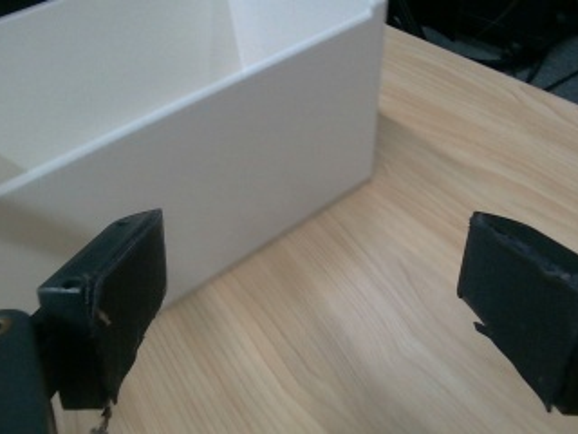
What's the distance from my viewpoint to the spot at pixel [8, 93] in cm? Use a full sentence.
From the viewpoint of this photo, the spot at pixel [8, 93] is 31.1 cm away.
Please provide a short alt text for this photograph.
Open black gripper jaws are positioned above a wood-grain surface beside a white open-topped box.
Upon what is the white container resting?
A wood-grain surface
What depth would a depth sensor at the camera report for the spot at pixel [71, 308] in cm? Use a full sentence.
In camera coordinates, the spot at pixel [71, 308] has a depth of 6.2 cm.
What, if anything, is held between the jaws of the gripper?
Nothing
